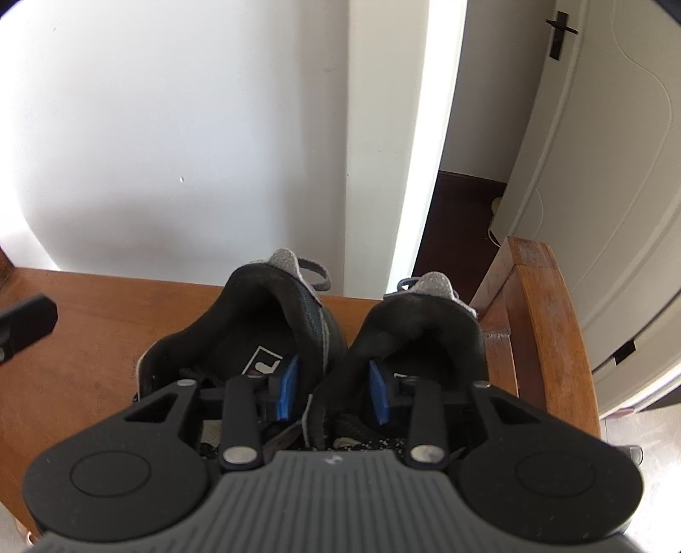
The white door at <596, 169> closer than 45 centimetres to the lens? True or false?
false
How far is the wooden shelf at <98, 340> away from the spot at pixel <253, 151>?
26.1 centimetres
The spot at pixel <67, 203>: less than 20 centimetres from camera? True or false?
false
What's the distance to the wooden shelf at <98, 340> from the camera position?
26.9 centimetres
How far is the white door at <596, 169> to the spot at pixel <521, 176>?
48.2 centimetres
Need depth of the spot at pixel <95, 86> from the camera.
22.3 centimetres
